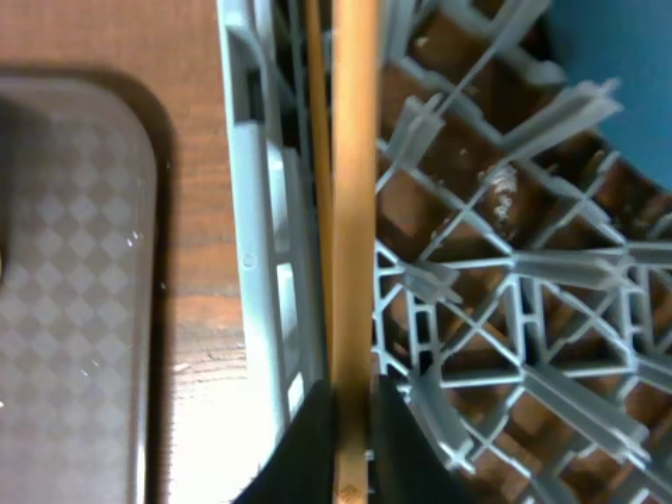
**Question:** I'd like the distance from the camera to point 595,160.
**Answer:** 21.7 cm

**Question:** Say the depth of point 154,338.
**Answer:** 23.5 cm

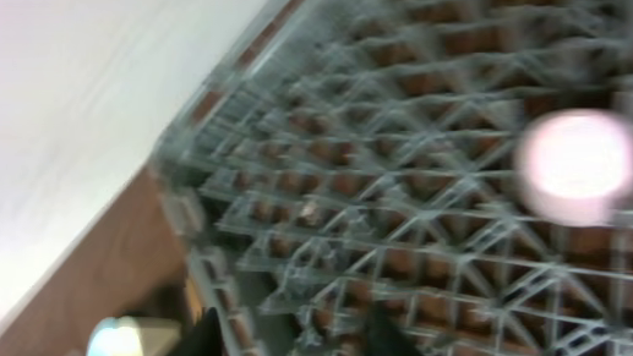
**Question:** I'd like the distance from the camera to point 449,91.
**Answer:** 40.0 cm

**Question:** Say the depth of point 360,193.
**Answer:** 43.2 cm

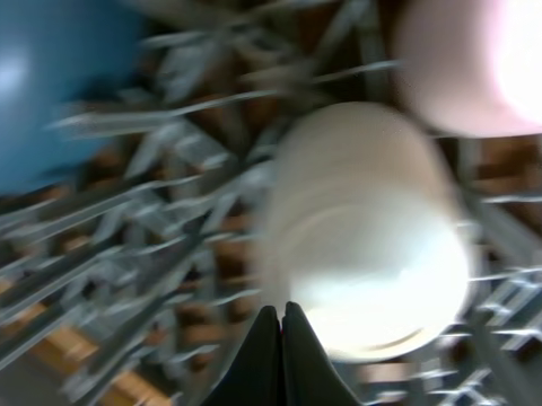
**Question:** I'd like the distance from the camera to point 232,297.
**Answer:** 23.7 cm

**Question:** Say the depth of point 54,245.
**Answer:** 25.3 cm

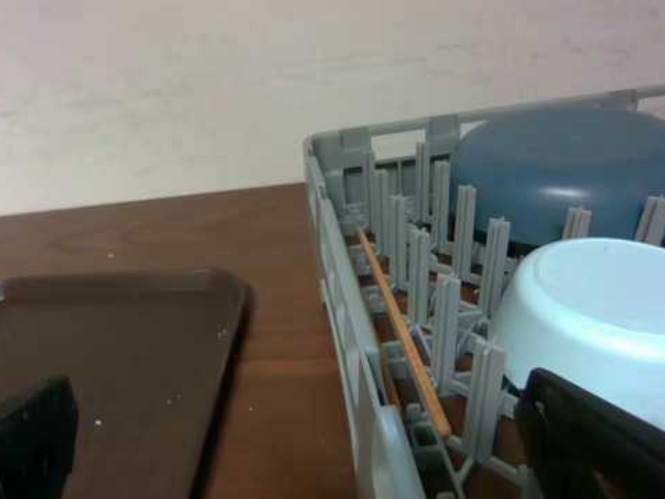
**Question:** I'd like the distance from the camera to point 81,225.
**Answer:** 56.2 cm

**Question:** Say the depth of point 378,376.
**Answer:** 18.8 cm

